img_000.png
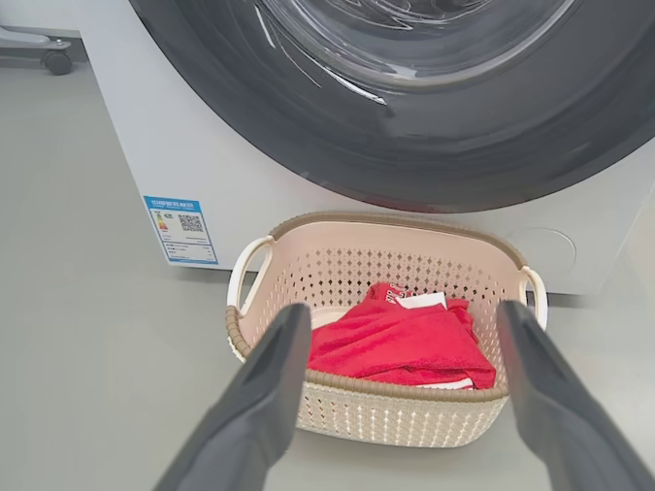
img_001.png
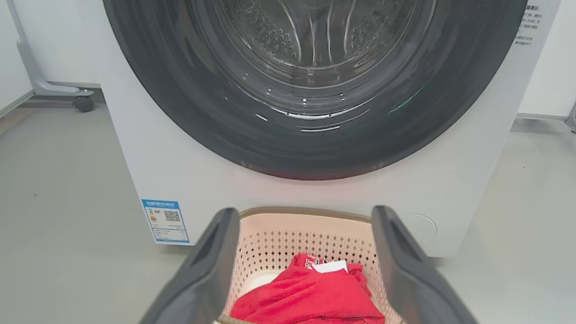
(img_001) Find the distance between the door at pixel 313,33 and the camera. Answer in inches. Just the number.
18.1
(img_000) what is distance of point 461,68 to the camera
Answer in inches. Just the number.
16.0
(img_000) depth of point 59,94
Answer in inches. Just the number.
40.3
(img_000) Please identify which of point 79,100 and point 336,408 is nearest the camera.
point 336,408
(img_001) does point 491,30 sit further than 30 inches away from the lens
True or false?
False.
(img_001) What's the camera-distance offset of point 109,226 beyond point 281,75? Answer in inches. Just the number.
9.3
